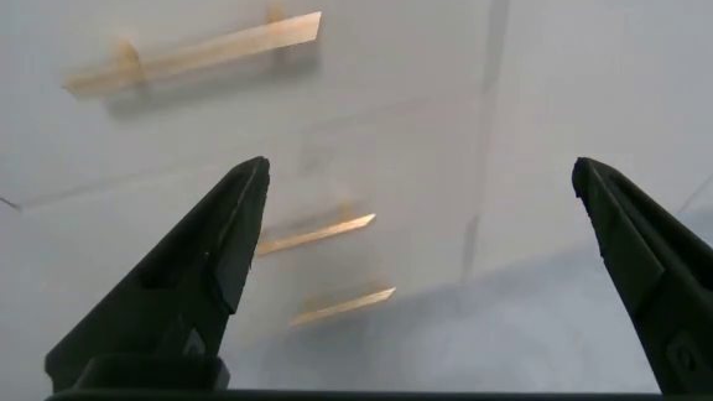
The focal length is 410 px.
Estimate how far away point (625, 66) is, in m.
0.460
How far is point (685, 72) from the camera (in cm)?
49.7
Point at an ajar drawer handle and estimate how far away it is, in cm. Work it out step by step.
Position in the image: (295, 30)
Edge pixels: (65, 87), (320, 21)
Apparent span = √((320 - 65)² + (87 - 21)²) = 263 px
Actual span ≈ 18.4 cm
Depth = focal length × actual span / apparent span = 410 × 18.4 / 263 = 28.7 cm
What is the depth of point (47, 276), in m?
0.419
